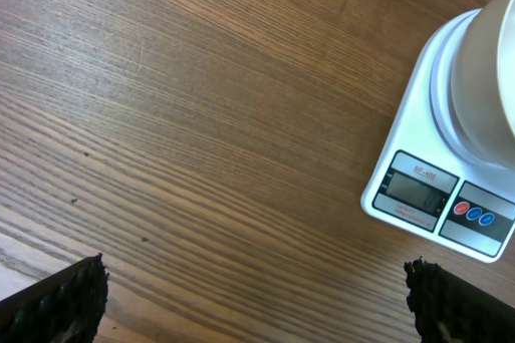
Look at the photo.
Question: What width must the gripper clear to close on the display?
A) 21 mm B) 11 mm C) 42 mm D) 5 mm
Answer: A) 21 mm

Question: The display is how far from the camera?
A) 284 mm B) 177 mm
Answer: A) 284 mm

